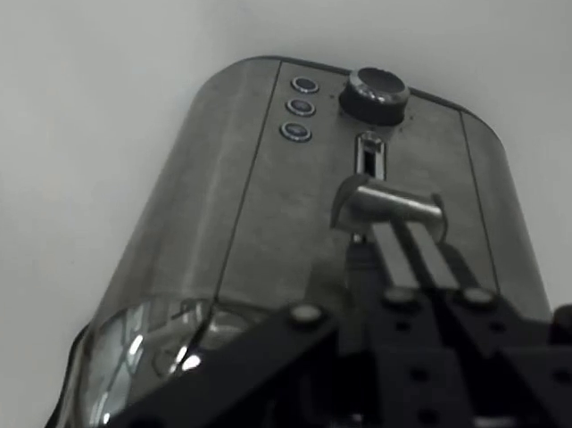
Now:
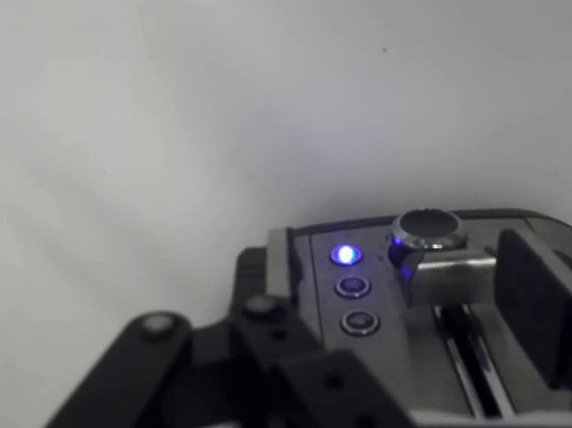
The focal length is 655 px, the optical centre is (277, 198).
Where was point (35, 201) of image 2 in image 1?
out of view
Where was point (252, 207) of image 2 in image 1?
[237, 36]
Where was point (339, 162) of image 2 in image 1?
[322, 24]
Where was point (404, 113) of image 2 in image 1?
[391, 2]
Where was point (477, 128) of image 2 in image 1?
[445, 38]
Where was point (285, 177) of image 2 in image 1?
[273, 20]
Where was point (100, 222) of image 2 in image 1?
[103, 0]
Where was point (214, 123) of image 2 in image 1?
out of view
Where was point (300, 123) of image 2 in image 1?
out of view
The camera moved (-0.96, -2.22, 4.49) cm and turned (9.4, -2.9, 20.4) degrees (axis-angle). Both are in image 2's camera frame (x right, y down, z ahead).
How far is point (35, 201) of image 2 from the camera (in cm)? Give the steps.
Same point in image 1: out of view, so can't triangulate
Depth ≈ 28.1 cm
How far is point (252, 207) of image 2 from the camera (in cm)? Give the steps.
Same point in image 1: (237, 36)
Lens distortion: small
Corrected for the turn = (237, 36) rotated by (-9.4, 2.9, -20.4) degrees = (236, 162)
Disparity in y = 162 − 207 = -45 px
Pixels from centre = 162 − 198 = -36 px
Depth = (focal length × move down − pixels from centre × move ahead) / disparity = (655 × (-2.22) − (-36) × 4.49) / (-45) = (-1454.1 − (-161.64)) / (-45) = -1292.46 / (-45) = 28.7 cm
